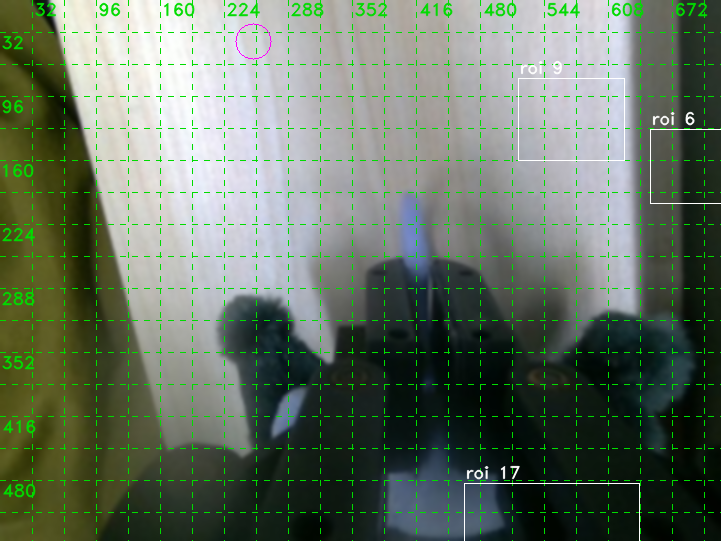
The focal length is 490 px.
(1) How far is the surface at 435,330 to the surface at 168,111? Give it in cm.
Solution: about 10.0 centimeters
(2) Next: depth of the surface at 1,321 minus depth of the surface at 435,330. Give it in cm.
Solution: about 12.6 centimeters
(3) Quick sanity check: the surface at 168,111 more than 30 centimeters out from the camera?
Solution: no
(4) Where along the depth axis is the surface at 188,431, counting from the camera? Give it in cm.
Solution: about 16.7 centimeters
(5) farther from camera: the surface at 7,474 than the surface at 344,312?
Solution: yes
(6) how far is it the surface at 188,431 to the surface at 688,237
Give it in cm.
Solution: about 15.8 centimeters
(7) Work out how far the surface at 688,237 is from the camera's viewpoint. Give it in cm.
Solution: about 10.9 centimeters
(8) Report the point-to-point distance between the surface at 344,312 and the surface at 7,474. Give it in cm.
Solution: about 21.4 centimeters
